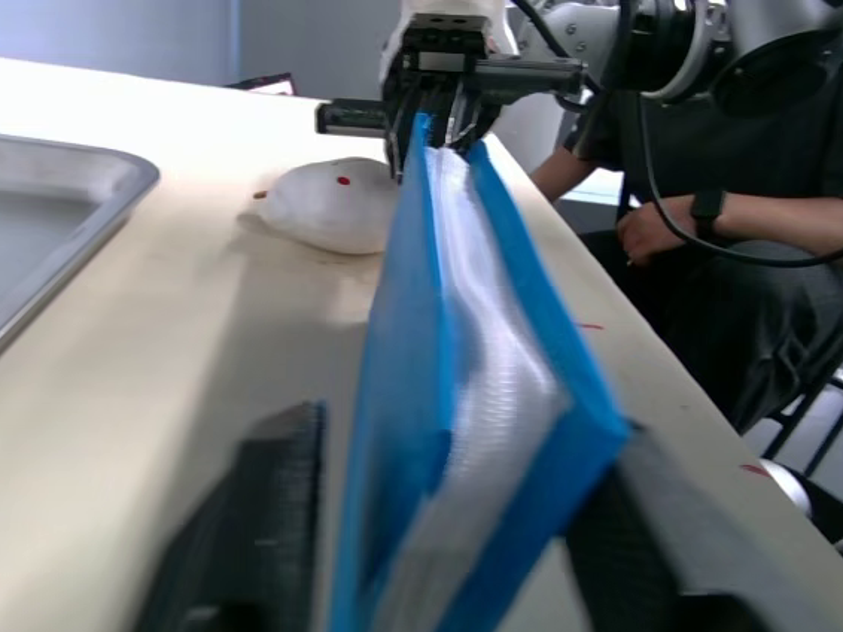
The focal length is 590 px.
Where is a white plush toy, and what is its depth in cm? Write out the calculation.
Position in the image: (329, 204)
Edges: (315, 247), (337, 160)
Size in the image = √((337 - 315)² + (247 - 160)²) = 90 px
Real size ≈ 4.4 cm
Distance from the camera = focal length · real size / size in the image = 590 · 4.4 / 90 = 28.8 cm
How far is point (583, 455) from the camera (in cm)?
6.8
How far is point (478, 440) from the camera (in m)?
0.069
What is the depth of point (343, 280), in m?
0.283
